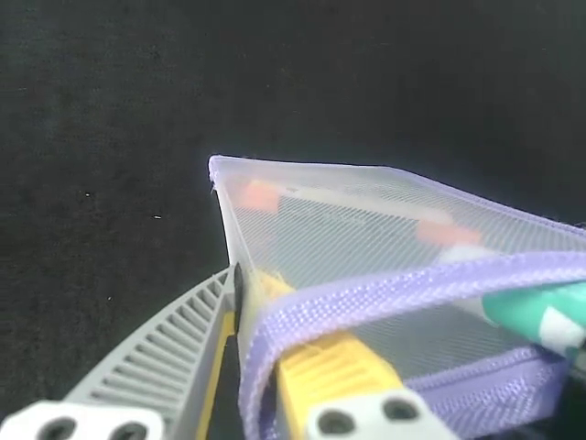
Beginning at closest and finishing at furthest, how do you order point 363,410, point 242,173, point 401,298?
point 363,410, point 401,298, point 242,173

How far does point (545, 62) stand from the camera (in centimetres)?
32.0

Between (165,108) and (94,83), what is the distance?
4.7 centimetres

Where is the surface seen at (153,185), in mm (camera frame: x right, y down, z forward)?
(-85, -19, 275)

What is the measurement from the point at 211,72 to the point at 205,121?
0.110ft

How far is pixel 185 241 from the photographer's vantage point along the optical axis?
27.6 cm

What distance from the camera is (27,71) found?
268mm

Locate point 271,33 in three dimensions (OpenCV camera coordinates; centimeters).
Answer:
(-0.8, -12.6, 29.1)

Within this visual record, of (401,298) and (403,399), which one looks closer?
(403,399)

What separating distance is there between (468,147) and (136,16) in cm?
25.0

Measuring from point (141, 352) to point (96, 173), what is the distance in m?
0.206

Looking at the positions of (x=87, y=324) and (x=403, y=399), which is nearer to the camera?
(x=403, y=399)

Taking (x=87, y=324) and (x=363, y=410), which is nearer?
(x=363, y=410)

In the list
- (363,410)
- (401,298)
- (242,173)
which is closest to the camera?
(363,410)

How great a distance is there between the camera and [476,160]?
308mm

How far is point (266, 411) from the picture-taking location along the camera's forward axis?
0.337 ft

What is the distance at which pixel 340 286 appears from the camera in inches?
4.11

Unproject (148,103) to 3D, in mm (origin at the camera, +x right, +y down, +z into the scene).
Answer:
(-89, -74, 277)

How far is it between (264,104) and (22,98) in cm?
15.5

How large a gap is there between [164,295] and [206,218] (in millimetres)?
57

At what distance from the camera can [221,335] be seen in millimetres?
111

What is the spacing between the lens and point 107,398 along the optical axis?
0.079 m

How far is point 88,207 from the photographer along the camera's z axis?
269mm
